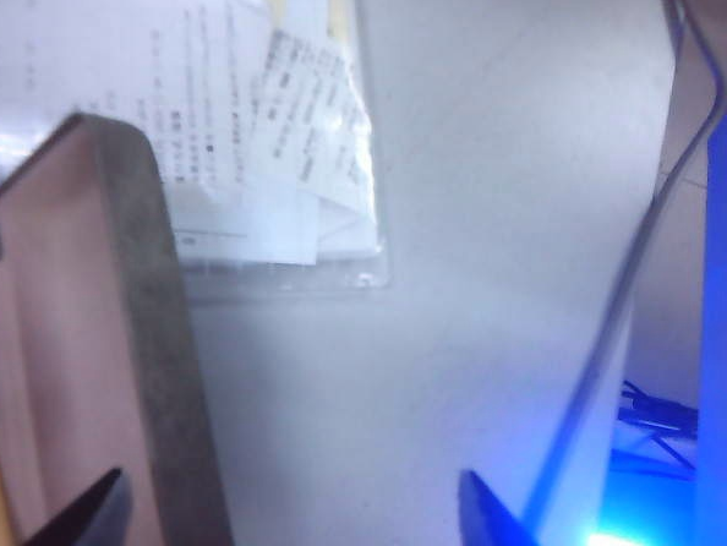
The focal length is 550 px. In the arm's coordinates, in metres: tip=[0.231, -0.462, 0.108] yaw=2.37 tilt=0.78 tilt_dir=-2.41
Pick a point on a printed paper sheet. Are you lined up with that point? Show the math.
Printed paper sheet: at (262, 130)
Spot straight below the gripper: (295, 447)
Gap right in the picture ≈ -0.016 m
Gap up in the picture ≈ 0.098 m
Picture right, in the arm's axes = (cos(yaw), sin(yaw)) = (cos(2.37), sin(2.37)) = (-0.717, 0.697)
Picture up, in the arm's axes = (-sin(yaw), cos(yaw)) = (-0.697, -0.717)
Move = gap right × picture right + gap up × picture up = -0.016 × (-0.717, 0.697) + 0.098 × (-0.697, -0.717) = (-0.057, -0.081) m
New position = tip + move = (0.231, -0.462) + (-0.057, -0.081) = (0.174, -0.543) m
Distance to move = √((-0.057)² + (-0.081)²) = 0.099 m
Lined up (within 0.02 m)? 0.099 ≥ 0.02, so no
